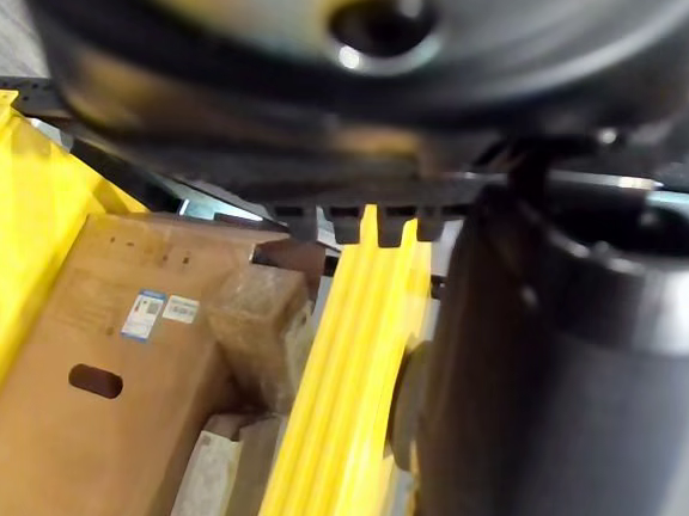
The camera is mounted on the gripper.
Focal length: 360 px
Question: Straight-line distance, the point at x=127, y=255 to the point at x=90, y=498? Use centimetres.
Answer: Around 30.3 cm.

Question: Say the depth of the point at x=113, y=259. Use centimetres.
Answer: 54.0 cm.

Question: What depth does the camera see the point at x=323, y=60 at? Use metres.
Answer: Approximately 0.044 m.

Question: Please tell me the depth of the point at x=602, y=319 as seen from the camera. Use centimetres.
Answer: I'd estimate 4.6 cm.

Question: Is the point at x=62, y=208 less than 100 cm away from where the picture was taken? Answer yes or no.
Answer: Yes

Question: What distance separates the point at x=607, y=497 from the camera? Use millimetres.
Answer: I'd say 55 mm.

